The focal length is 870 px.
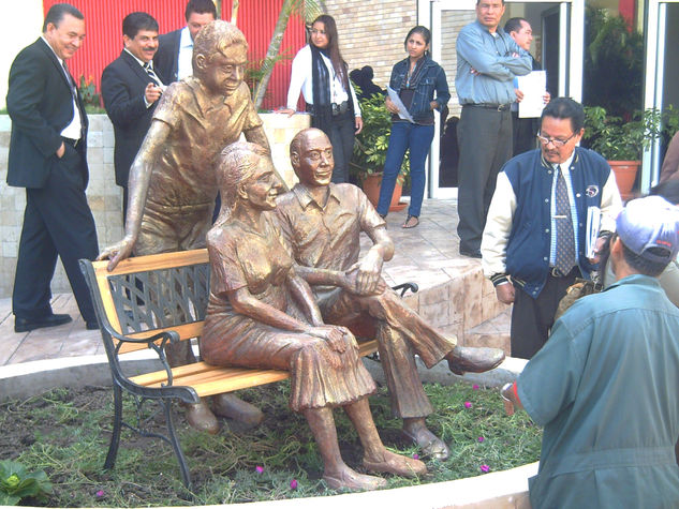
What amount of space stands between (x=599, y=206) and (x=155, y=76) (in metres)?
3.69

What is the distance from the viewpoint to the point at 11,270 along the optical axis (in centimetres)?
784

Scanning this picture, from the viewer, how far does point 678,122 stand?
436 inches

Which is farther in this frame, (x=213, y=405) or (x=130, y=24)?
(x=130, y=24)

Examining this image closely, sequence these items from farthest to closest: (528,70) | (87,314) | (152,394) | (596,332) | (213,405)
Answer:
1. (528,70)
2. (87,314)
3. (213,405)
4. (152,394)
5. (596,332)

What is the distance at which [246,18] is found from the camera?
10719 mm

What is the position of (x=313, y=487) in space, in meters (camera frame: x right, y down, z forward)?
(-0.10, 0.95, 3.55)

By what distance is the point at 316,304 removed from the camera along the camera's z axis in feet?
13.1

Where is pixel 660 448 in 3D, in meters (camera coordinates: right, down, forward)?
(0.99, 0.60, 2.69)

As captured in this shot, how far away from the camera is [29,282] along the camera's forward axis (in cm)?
633

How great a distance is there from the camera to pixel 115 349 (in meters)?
3.86

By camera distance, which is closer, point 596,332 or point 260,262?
point 596,332

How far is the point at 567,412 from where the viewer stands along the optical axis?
2766 mm

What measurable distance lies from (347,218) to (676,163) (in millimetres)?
2766

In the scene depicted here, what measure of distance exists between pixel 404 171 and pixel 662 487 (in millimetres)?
7700

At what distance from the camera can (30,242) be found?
248 inches

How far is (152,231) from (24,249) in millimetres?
2272

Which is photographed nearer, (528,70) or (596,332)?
(596,332)

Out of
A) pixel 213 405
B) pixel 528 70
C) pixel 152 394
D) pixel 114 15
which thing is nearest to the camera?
pixel 152 394

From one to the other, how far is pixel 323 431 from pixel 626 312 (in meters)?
1.42

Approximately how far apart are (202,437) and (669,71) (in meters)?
9.58

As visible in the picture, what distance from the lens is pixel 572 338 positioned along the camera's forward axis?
8.57ft

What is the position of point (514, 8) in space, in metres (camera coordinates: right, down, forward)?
(2.19, -3.10, 10.95)
